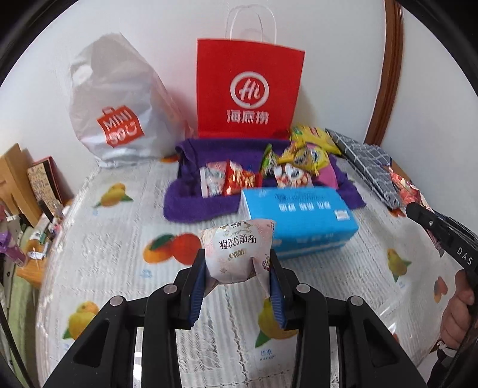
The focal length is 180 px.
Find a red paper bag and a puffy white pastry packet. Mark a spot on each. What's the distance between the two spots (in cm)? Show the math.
Red paper bag: pixel (249, 89), depth ≈ 33.6 cm
Puffy white pastry packet: pixel (237, 254), depth ≈ 10.2 cm
Difference in the image plane ≈ 28.0 cm
Depth difference = 33.6 - 10.2 = 23.4 cm
Straight-line distance = sqrt(difference in the image plane^2 + depth difference^2) = sqrt(28.0^2 + 23.4^2) = 36.5 cm
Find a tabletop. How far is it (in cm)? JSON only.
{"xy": [99, 248], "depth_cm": 21.6}
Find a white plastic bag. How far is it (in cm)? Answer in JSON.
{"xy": [116, 110], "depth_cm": 26.4}
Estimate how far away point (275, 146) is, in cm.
43.0
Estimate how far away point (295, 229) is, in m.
0.201
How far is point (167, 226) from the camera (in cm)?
26.1
